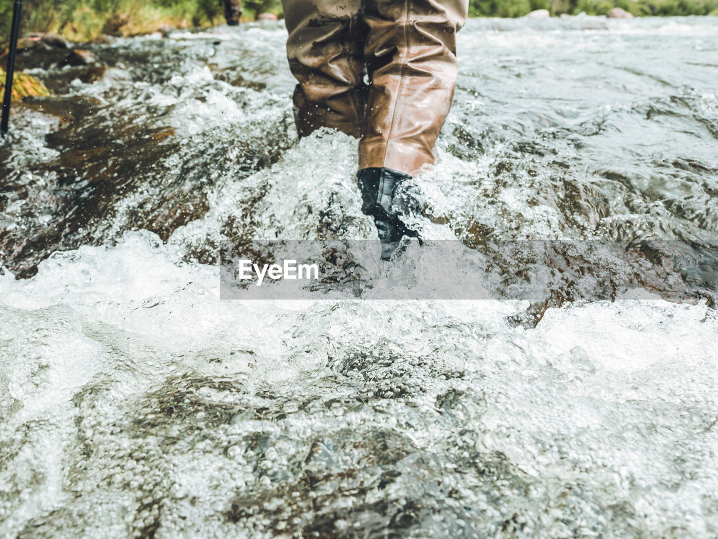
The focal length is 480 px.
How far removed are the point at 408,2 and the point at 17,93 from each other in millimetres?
2779

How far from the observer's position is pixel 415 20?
1.78m

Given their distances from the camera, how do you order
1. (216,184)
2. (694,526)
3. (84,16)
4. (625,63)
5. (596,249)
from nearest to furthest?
1. (694,526)
2. (596,249)
3. (216,184)
4. (625,63)
5. (84,16)

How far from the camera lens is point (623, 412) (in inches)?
44.0

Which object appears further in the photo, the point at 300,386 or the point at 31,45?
the point at 31,45

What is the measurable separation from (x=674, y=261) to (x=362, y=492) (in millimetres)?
1401

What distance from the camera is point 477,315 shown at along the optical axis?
152 centimetres

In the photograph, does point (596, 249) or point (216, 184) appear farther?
point (216, 184)

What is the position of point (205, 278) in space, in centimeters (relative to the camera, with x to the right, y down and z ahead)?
(-56, 3, 173)

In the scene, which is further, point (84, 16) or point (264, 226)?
point (84, 16)

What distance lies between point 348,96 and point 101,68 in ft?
9.02

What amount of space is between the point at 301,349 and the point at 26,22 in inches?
265

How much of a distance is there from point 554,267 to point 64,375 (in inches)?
60.6

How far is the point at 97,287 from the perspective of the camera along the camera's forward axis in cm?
166

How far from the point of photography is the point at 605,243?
1791mm

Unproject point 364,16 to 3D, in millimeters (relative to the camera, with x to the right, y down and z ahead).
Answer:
(21, -997, 1909)

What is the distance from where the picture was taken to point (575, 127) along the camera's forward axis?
265cm

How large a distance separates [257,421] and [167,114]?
2380mm

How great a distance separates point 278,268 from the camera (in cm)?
177

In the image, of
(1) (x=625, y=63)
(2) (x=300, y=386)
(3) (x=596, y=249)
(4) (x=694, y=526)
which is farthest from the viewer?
(1) (x=625, y=63)

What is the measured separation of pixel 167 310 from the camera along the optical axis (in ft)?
5.00

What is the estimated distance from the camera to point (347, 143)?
82.9 inches

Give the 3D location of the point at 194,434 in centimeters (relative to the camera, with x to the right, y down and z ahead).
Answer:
(-34, 35, 100)
